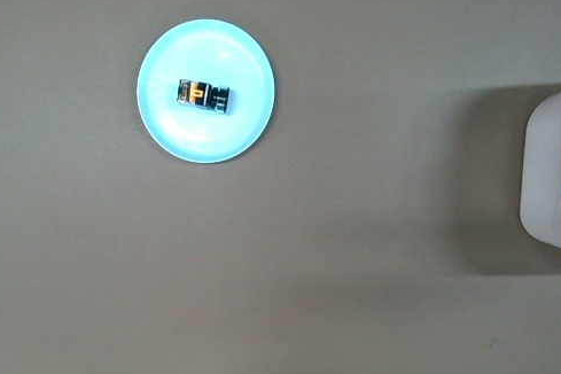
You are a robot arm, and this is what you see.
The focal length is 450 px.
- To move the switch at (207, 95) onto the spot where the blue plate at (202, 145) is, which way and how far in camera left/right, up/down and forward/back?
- Left by 0.8 cm, down by 5.5 cm, forward by 4.1 cm
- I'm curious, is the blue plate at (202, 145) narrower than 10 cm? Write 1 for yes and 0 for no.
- 0
